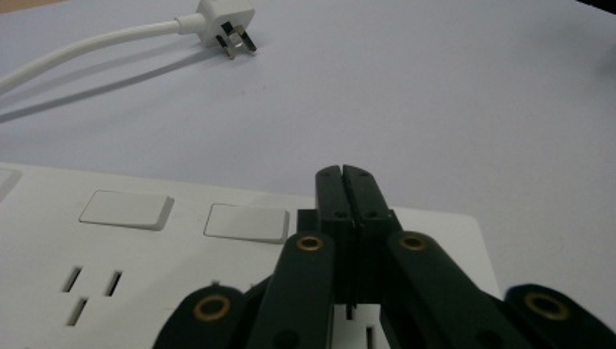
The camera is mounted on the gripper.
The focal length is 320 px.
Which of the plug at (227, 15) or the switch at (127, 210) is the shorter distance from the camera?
the switch
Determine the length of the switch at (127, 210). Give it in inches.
1.2 inches
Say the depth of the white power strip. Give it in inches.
4.2 inches
